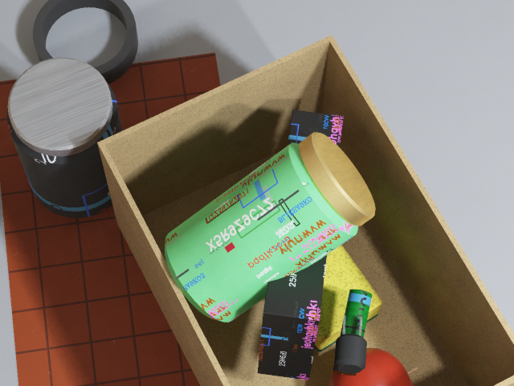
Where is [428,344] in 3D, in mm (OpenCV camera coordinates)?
(143, 126, 1142)

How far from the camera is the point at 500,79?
1240mm

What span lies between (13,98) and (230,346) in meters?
0.27

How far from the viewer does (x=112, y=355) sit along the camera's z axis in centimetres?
114.0

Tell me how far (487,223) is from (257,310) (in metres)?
0.21

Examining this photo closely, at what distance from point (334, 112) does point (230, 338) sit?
207mm

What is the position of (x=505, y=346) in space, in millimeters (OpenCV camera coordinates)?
(179, 110, 989)

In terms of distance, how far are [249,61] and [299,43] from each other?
5.0cm

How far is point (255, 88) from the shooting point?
3.512 feet

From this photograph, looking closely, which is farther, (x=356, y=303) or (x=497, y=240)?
(x=497, y=240)

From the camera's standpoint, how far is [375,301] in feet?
3.67

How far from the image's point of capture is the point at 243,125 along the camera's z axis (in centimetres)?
112.2

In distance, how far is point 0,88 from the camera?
48.55 inches

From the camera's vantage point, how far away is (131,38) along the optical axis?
1.23 m

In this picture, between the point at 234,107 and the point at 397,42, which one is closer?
the point at 234,107

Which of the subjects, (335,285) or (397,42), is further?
(397,42)

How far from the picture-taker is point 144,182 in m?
1.12

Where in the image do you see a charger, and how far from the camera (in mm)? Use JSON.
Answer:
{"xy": [350, 351], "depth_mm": 1030}

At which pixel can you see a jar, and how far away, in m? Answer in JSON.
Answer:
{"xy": [63, 133], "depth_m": 1.060}
